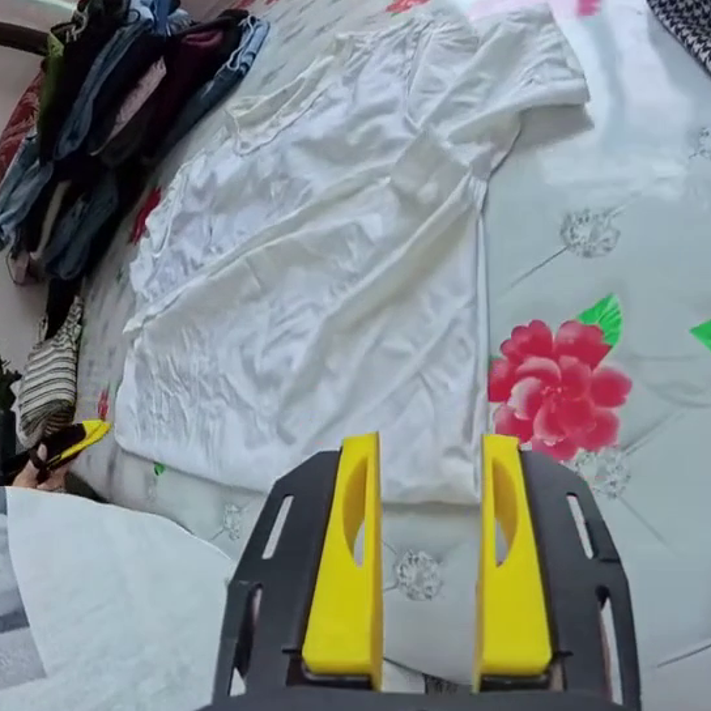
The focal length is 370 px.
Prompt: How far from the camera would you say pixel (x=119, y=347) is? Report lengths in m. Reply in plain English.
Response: I'd say 0.543 m.

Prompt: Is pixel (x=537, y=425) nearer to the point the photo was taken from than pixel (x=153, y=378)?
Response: yep

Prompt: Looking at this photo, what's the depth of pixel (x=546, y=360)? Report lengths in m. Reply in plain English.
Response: Looks like 0.159 m.

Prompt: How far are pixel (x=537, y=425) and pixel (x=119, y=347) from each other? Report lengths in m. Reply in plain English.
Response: It comes to 0.610 m.

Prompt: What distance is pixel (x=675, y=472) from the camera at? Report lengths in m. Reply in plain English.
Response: I'd estimate 0.109 m.

